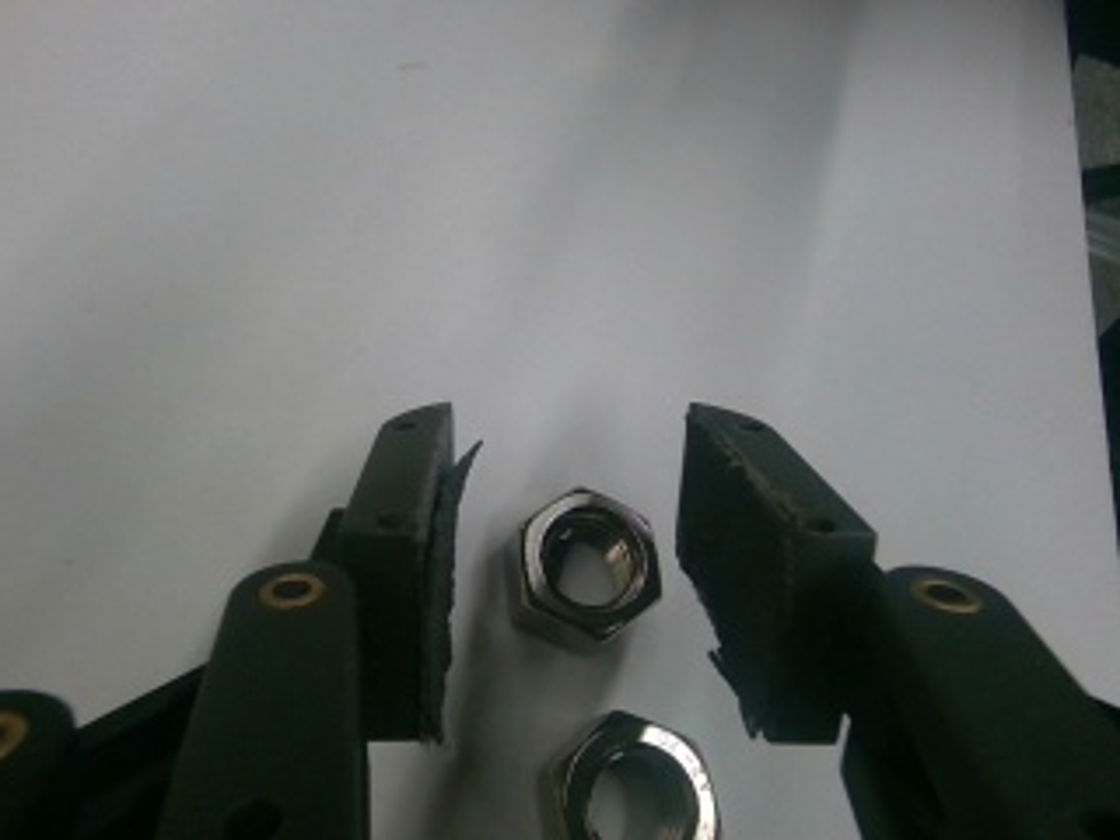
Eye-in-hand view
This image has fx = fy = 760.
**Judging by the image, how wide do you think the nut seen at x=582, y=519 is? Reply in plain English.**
2.3cm

